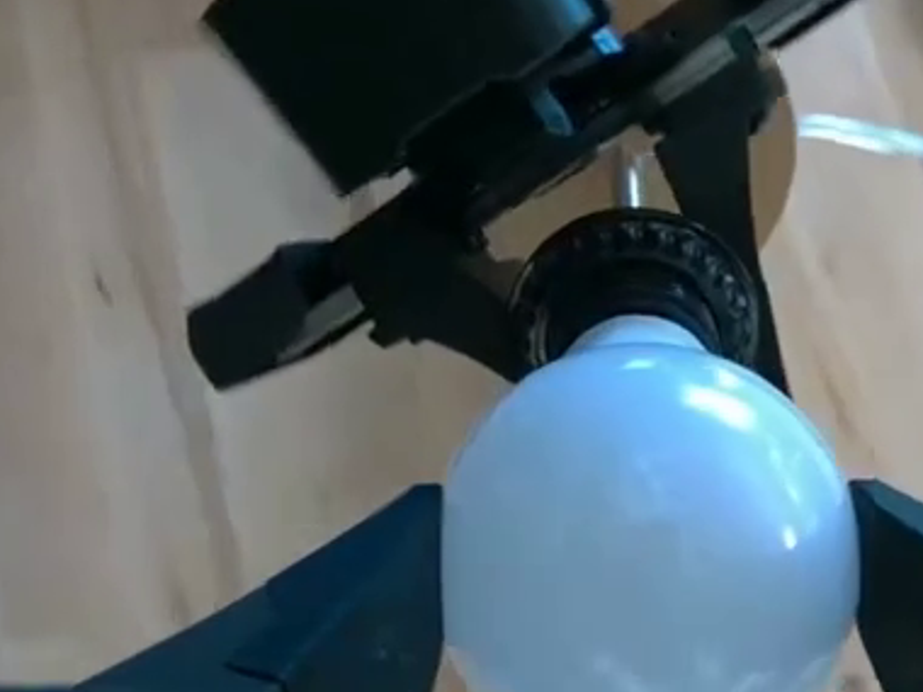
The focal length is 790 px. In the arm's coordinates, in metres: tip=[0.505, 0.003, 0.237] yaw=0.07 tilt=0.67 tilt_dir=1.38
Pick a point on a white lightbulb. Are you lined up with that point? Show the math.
White lightbulb: pixel (652, 549)
Spot straight below the gripper: (653, 515)
Gap right in the picture ≈ -0.004 m
Gap up in the picture ≈ -0.006 m
Picture right, in the arm's axes = (cos(yaw), sin(yaw)) = (cos(0.07), sin(0.07)) = (0.998, 0.070)
Picture up, in the arm's axes = (-sin(yaw), cos(yaw)) = (-0.070, 0.998)
Move = gap right × picture right + gap up × picture up = -0.004 × (0.998, 0.070) + (-0.006) × (-0.070, 0.998) = (-0.004, -0.006) m
Goal = tip + move = (0.505, 0.003) + (-0.004, -0.006) = (0.501, -0.003) m
Distance to move = √((-0.004)² + (-0.006)²) = 0.007 m
Lined up (within 0.02 m)? 0.007 < 0.02, so yes
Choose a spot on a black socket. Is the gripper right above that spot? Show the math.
Black socket: pixel (559, 282)
Spot straight below the gripper: (653, 515)
Gap right in the picture ≈ -0.004 m
Gap up in the picture ≈ 0.055 m
Picture right, in the arm's axes = (cos(yaw), sin(yaw)) = (cos(0.07), sin(0.07)) = (0.998, 0.070)
Picture up, in the arm's axes = (-sin(yaw), cos(yaw)) = (-0.070, 0.998)
Move = gap right × picture right + gap up × picture up = -0.004 × (0.998, 0.070) + 0.055 × (-0.070, 0.998) = (-0.008, 0.055) m
Goal = tip + move = (0.505, 0.003) + (-0.008, 0.055) = (0.497, 0.058) m
Distance to move = √((-0.008)² + 0.055²) = 0.056 m
Lined up (within 0.02 m)? 0.056 ≥ 0.02, so no
